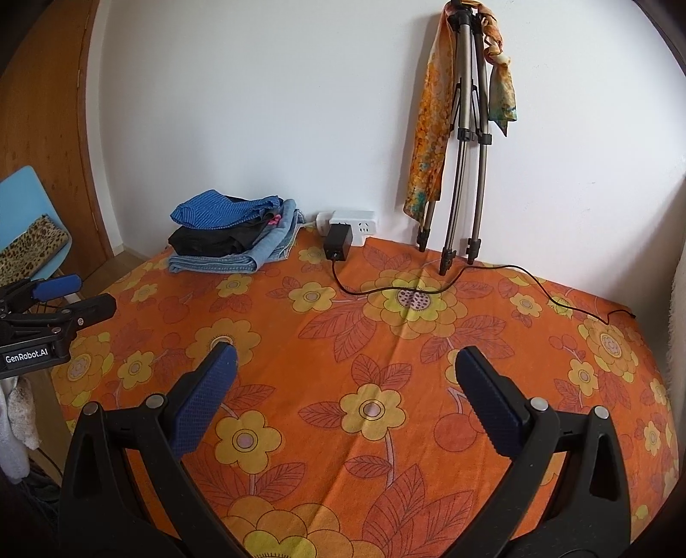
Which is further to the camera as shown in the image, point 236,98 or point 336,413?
point 236,98

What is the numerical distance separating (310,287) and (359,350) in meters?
0.149

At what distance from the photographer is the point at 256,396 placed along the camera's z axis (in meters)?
0.251

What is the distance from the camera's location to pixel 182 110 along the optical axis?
596 millimetres

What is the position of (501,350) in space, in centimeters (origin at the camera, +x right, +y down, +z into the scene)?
(21.3, 10.8, 30.1)

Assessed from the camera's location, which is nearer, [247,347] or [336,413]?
[336,413]

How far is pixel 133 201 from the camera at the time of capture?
0.960 meters

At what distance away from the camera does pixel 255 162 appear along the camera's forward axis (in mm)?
597

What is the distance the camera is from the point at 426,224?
49.6 centimetres

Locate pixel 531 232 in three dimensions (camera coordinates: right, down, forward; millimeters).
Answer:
(374, -76, 428)

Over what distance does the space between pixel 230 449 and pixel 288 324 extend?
0.616 feet

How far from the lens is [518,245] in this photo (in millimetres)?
452

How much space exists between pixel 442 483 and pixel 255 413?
0.640ft

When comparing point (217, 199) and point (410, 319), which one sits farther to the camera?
point (217, 199)

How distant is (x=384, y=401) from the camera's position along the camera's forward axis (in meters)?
0.252

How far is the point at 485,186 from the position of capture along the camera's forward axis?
16.89 inches

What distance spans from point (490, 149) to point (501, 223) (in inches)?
5.78

